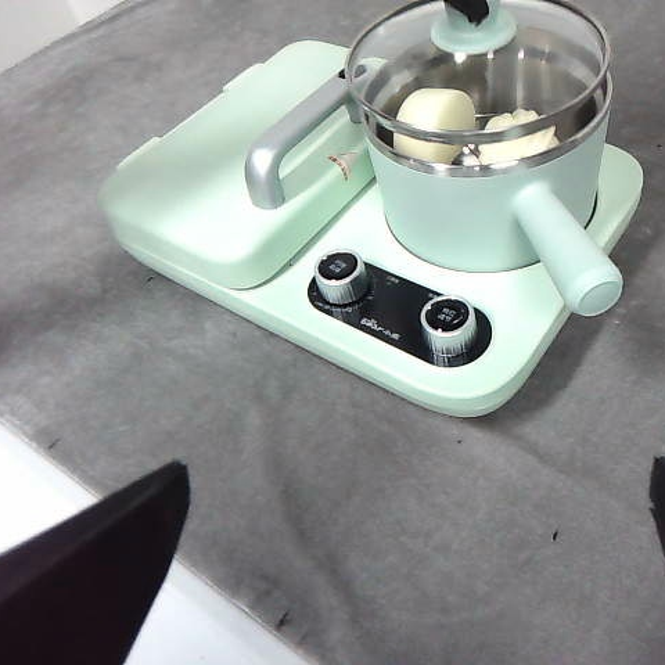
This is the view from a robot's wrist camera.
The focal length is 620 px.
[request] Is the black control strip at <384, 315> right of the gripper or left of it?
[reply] left
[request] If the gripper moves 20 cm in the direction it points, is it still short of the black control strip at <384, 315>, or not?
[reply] Yes.
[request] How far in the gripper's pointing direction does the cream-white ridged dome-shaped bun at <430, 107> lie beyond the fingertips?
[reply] About 327 mm.
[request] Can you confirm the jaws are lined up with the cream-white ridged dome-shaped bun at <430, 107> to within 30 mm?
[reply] No.
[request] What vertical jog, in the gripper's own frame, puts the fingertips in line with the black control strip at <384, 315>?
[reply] Down: 64 mm.
